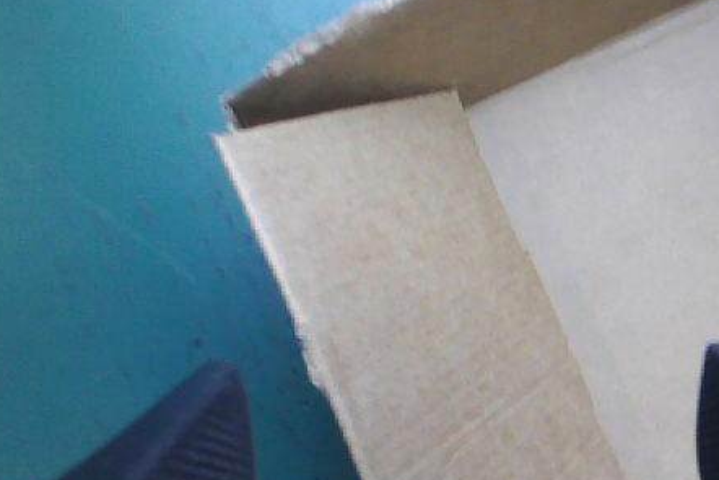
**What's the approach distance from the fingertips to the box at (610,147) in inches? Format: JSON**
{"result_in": 7.7}

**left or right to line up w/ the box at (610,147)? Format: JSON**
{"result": "right"}

